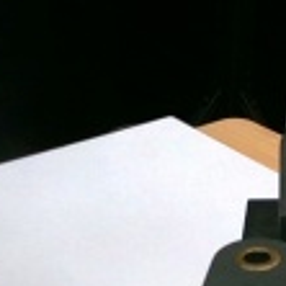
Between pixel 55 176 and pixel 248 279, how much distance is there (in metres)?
0.451

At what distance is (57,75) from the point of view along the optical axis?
1470 millimetres

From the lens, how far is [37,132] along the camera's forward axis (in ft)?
4.935

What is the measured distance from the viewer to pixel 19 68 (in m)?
1.413

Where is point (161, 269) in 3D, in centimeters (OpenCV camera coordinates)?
(1.3, 8.5, 38.7)

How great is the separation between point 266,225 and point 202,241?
33.3 centimetres

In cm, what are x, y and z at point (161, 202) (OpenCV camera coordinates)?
(1.6, 4.8, 46.4)

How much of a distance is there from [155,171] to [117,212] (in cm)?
7.3

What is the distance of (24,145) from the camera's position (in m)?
1.502

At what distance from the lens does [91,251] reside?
1.347ft

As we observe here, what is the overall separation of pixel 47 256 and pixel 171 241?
8.2 centimetres

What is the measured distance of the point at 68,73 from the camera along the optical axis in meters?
1.484

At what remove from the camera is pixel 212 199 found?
462 millimetres

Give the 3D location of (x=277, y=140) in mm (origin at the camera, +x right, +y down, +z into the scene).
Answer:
(144, -3, 599)

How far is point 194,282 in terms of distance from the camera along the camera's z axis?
37.1cm

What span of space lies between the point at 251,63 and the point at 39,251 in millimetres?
1201

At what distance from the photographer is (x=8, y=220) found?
17.71 inches

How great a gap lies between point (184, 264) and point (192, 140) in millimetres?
194
